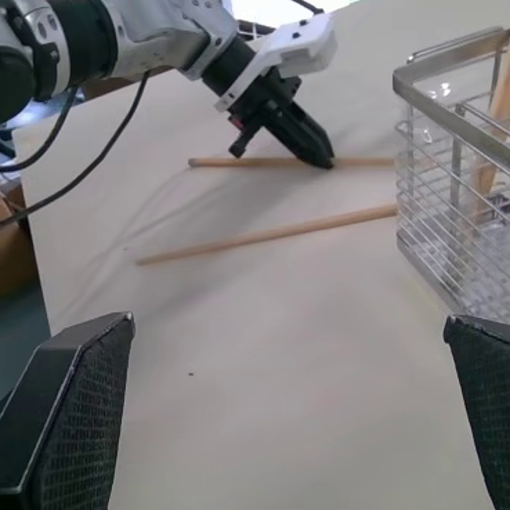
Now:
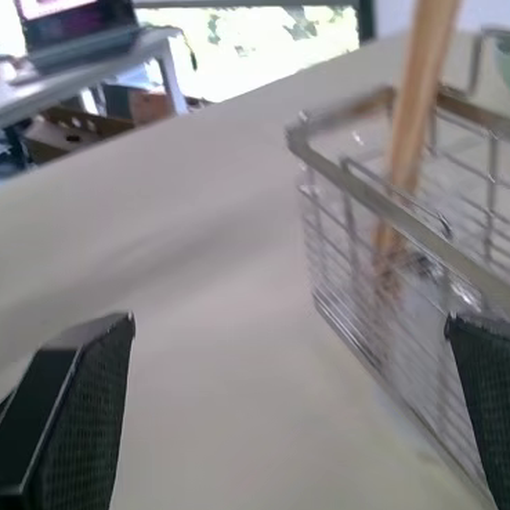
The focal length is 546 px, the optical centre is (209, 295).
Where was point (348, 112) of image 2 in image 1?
[456, 54]
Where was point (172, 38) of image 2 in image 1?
out of view
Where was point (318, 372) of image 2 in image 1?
[401, 308]
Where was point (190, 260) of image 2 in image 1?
[267, 194]
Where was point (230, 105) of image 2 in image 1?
hidden
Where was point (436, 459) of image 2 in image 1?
out of view
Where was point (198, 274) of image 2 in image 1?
[276, 208]
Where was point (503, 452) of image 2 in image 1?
on the gripper
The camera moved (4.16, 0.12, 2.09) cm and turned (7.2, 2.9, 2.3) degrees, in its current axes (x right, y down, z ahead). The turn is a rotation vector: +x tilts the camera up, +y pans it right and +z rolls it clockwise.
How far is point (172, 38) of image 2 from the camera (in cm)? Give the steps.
Match in image 1: out of view, so can't triangulate
Depth ≈ 123.9 cm
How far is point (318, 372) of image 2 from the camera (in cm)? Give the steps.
Match in image 1: (401, 308)
Lens distortion: small
Without the rotation = (401, 308) rotated by (-7.2, -2.9, -2.3) degrees = (374, 369)
Disparity in x = 374 − 318 = 56 px
Pixels from centre = 374 − 209 = 165 px
Depth = (focal length × move right − pixels from centre × move ahead) ÷ disparity = (546 × 4.16 − 165 × 2.09) ÷ 56 = (2271.36 − 344.85) ÷ 56 = 1926.51 ÷ 56 = 34.4 cm
